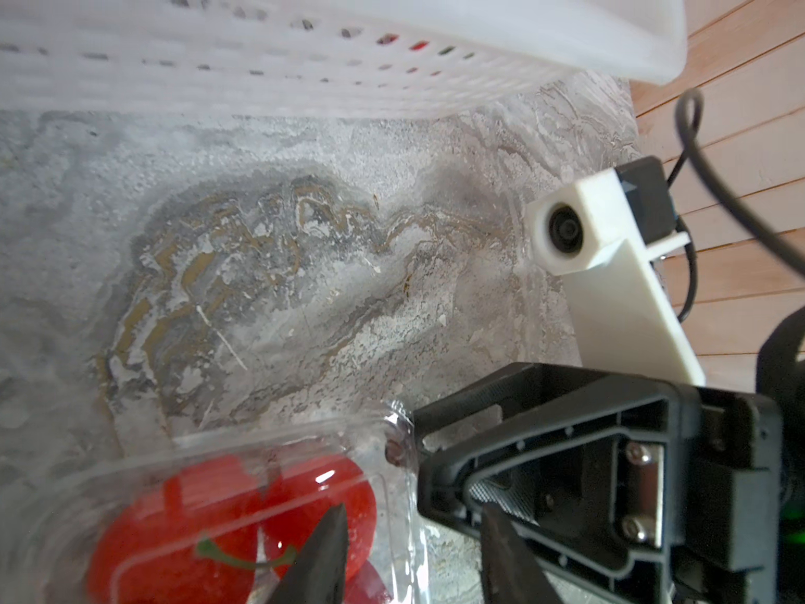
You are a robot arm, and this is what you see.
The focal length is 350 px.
Which way to the white basket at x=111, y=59 from the tool tip, left or right?
A) right
B) left
Answer: B) left
Is the container at x=55, y=537 to the gripper's left or to its right?
A) left
B) right
Answer: A) left
In the gripper frame, where vertically is the container at x=55, y=537 compared with the gripper's line of pointing? In mm, please.
Answer: 2mm down
Tell me whether the white basket is above or below the gripper axis in the wrist view, and how far.
A) 100mm up
B) 100mm down
Answer: A) 100mm up
